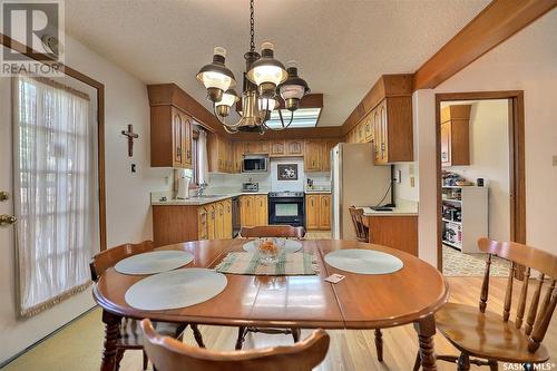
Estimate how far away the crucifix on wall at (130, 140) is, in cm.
274.2
